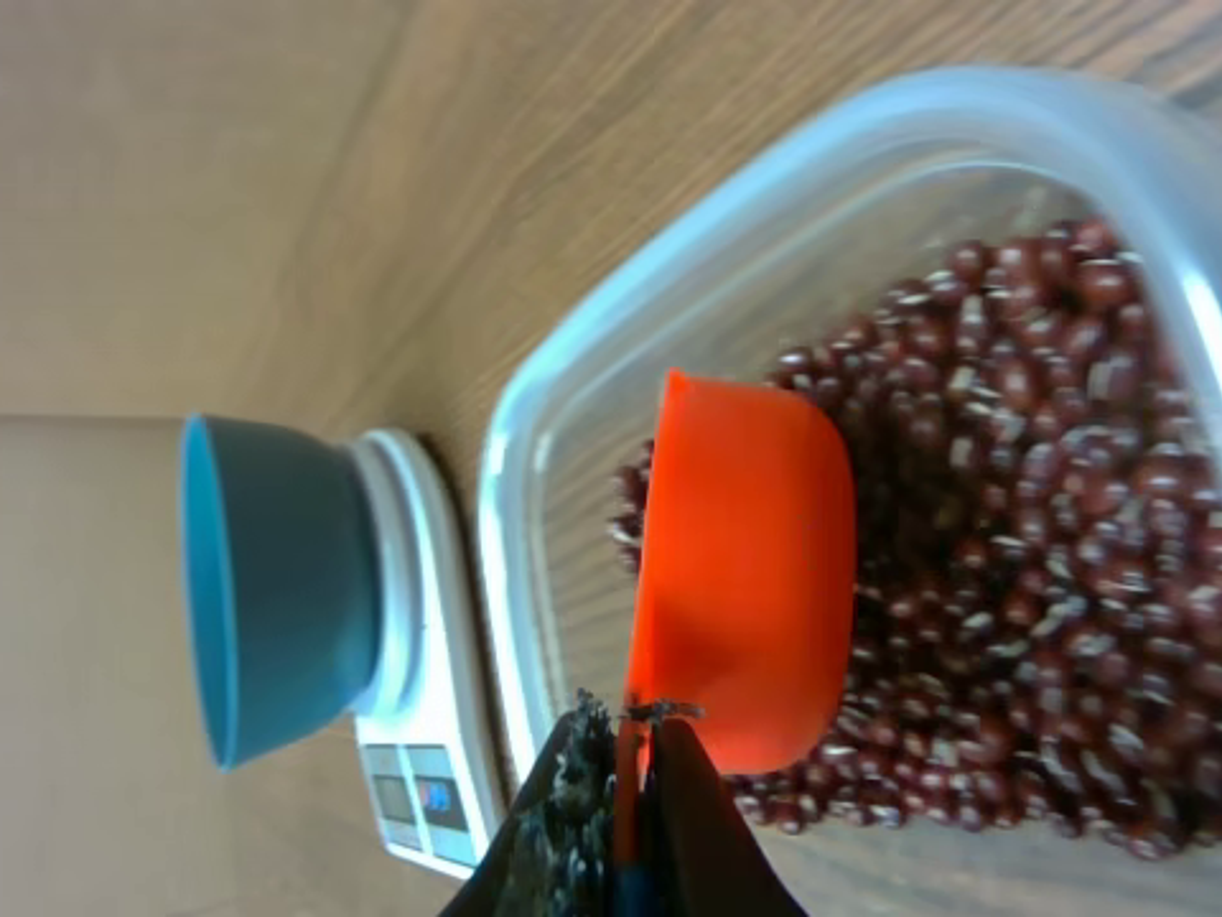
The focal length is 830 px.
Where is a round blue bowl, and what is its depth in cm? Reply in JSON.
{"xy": [273, 497], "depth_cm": 34.3}
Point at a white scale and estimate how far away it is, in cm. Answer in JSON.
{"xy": [418, 709], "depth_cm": 38.5}
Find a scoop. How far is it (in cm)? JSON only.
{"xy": [742, 627], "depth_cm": 11.8}
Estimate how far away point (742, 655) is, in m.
0.12
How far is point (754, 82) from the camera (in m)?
0.22
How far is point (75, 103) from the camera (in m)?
0.46
